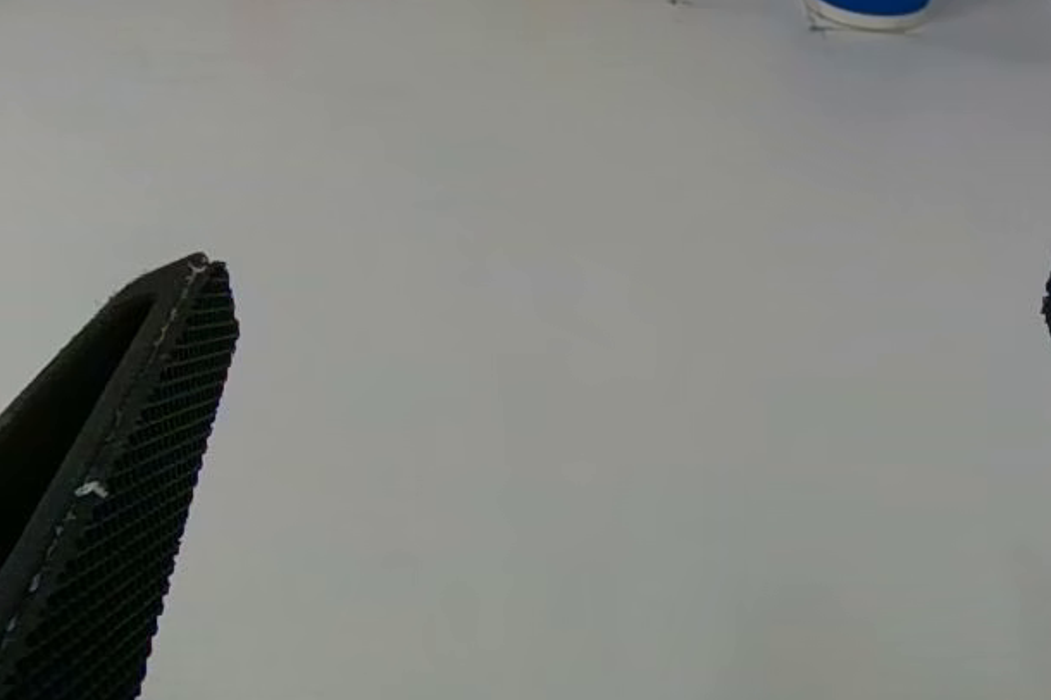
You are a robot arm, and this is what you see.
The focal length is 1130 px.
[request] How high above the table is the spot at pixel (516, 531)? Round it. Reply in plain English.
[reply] It's 0.00 metres up.
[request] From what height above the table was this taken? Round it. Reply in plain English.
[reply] The camera is at 0.21 metres.
